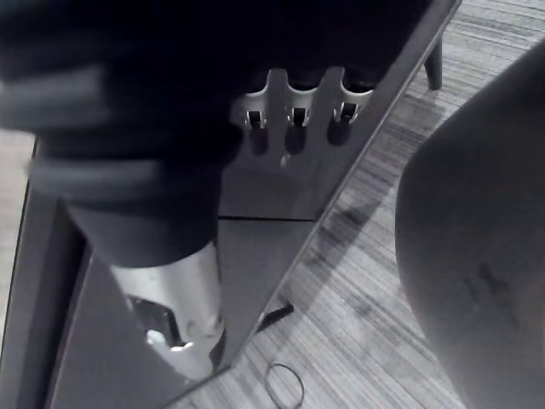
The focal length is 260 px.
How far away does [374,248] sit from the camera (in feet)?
2.03

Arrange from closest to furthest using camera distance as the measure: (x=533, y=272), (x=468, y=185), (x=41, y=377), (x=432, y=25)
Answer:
(x=533, y=272) < (x=468, y=185) < (x=41, y=377) < (x=432, y=25)

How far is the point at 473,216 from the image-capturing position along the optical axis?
0.14 metres

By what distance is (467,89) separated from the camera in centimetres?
53.6

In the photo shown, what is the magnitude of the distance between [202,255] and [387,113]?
18.63 inches

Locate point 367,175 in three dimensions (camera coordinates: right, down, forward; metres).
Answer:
(0.255, -0.097, 0.641)

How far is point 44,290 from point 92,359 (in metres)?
0.11

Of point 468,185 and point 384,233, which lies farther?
point 384,233

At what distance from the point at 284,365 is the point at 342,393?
6.58 inches

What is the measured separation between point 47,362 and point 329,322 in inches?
23.45

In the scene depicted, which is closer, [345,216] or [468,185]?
[468,185]

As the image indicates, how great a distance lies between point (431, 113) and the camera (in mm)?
571

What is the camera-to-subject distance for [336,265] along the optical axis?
0.67 metres

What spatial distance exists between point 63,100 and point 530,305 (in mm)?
177

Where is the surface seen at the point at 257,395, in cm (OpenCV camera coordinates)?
(-2.0, 54.4, 77.5)

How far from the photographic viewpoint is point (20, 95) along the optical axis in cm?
3.9

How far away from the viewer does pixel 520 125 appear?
4.84 inches

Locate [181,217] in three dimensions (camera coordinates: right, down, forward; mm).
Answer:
(-18, 1, 56)

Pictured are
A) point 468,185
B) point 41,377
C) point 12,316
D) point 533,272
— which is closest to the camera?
point 533,272

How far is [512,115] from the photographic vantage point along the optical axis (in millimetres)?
127

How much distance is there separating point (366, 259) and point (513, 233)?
53.2 centimetres

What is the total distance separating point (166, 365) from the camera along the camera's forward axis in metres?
0.36
